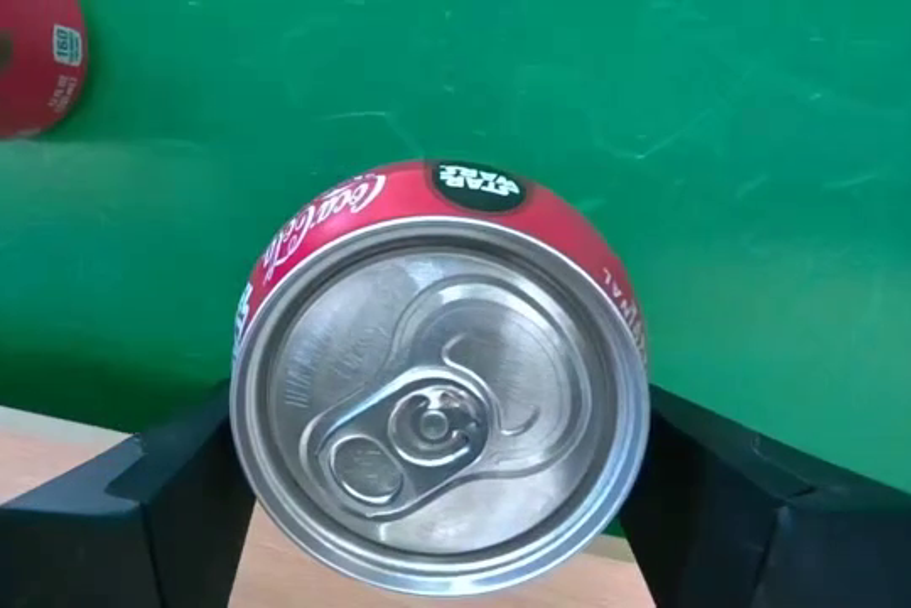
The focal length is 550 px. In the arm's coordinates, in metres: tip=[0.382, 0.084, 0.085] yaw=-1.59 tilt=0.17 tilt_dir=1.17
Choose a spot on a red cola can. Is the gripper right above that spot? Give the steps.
Red cola can: at (442, 406)
Spot straight below the gripper: (442, 397)
Offset right in the picture: about 0.002 m
Offset up in the picture: about 0.016 m
Picture right, in the arm's axes = (cos(yaw), sin(yaw)) = (cos(-1.59), sin(-1.59)) = (-0.019, -1.000)
Picture up, in the arm's axes = (-sin(yaw), cos(yaw)) = (1.000, -0.019)
Move = offset right * picture right + offset up * picture up = 0.002 * (-0.019, -1.000) + 0.016 * (1.000, -0.019) = (0.016, -0.002) m
New position = tip + move = (0.382, 0.084) + (0.016, -0.002) = (0.398, 0.082) m
Distance to move = sqrt(0.016^2 + (-0.002)^2) = 0.016 m
Lined up (within 0.02 m)? 0.016 < 0.02, so yes
